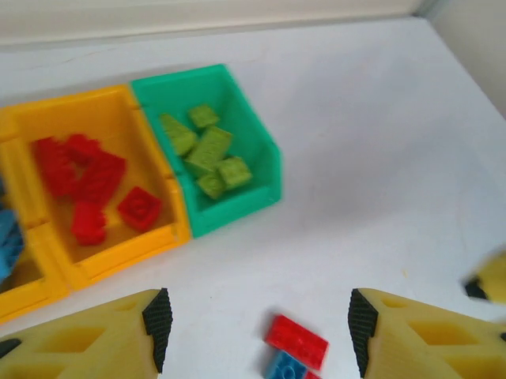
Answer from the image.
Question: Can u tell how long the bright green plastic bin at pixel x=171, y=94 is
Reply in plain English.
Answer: The estimate for the length of the bright green plastic bin at pixel x=171, y=94 is 0.18 m.

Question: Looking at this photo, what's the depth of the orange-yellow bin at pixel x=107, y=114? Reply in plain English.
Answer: In this image, the depth of the orange-yellow bin at pixel x=107, y=114 is roughly 0.34 m.

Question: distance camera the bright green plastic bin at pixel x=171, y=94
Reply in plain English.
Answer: The bright green plastic bin at pixel x=171, y=94 lies at roughly 0.37 m from the camera.

